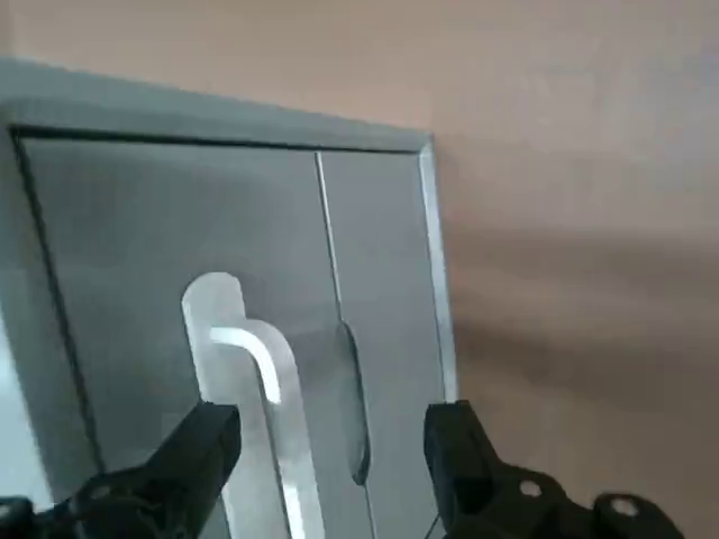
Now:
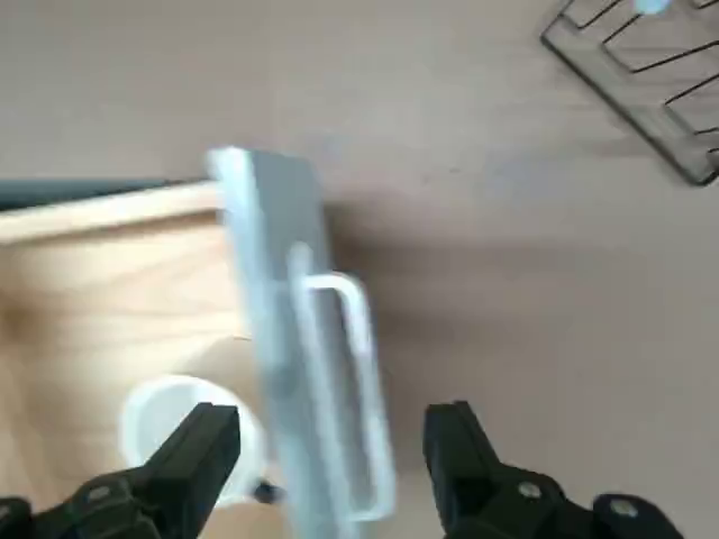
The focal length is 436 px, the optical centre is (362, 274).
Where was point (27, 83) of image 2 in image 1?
[275, 22]
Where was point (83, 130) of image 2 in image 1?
[331, 74]
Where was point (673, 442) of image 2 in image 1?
out of view
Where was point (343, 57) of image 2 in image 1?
out of view
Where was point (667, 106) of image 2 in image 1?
out of view
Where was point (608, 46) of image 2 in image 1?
out of view
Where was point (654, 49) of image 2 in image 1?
out of view
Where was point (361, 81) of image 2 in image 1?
out of view
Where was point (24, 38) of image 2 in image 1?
out of view
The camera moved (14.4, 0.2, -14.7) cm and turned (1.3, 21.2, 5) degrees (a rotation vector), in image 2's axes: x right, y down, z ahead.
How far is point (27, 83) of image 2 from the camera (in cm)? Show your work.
Match in image 1: (275, 22)
Lens distortion: small
With the camera's turn undone = (275, 22) rotated by (-1.3, -21.2, -5) degrees = (61, 11)
Disparity in y = 11 − 83 = -72 px
Pixels from centre = 11 − 274 = -263 px
Depth = (focal length × move down − pixels from centre × move ahead) / disparity = (436 × 0.2 − (-263) × (-14.7)) / (-72) = (87.2 − 3866.1) / (-72) = -3778.9 / (-72) = 52.5 cm
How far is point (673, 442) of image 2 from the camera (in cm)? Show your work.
Match in image 1: out of view, so can't triangulate
Estimated depth ≈ 50.8 cm
